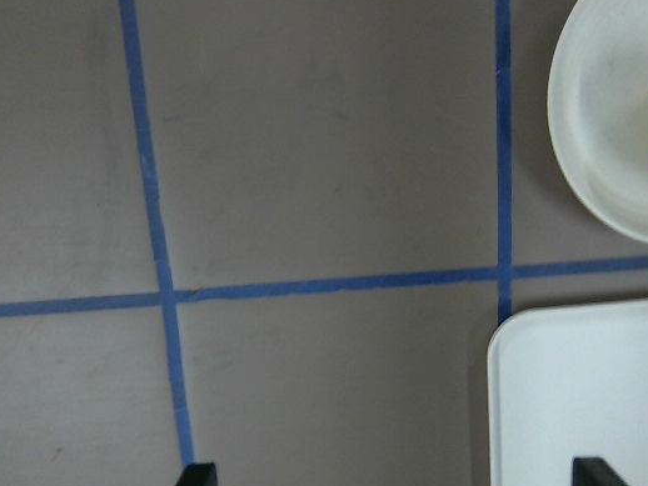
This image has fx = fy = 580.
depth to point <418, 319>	41 cm
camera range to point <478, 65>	38 cm
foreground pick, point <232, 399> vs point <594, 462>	point <594, 462>
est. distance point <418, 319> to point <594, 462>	28 cm
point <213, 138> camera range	39 cm
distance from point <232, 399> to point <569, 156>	29 cm
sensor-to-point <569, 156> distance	37 cm
